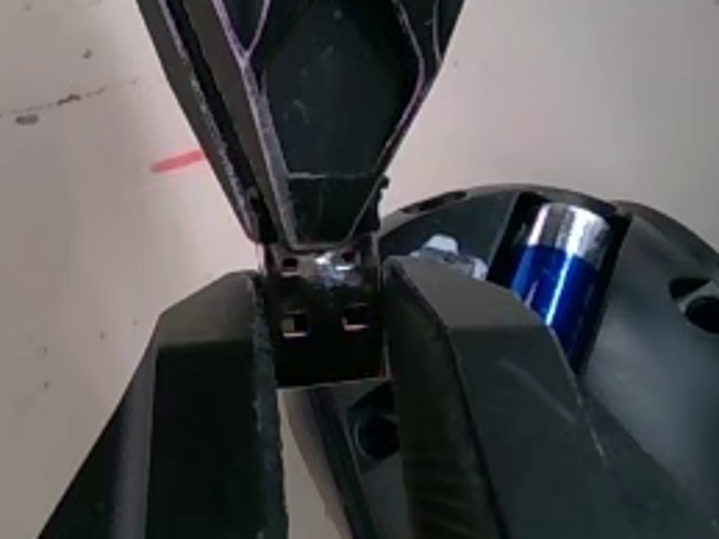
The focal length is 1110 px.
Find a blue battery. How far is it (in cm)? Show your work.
Location: (559, 276)
Edge pixels: (514, 270), (600, 291)
Apparent size = √((600 − 514)² + (291 − 270)²) = 89 px
Real size ≈ 1.1 cm
Depth = focal length × real size / apparent size = 1110 × 1.1 / 89 = 13.7 cm
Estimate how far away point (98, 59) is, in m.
0.202
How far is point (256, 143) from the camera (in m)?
0.101
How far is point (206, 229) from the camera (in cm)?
17.6
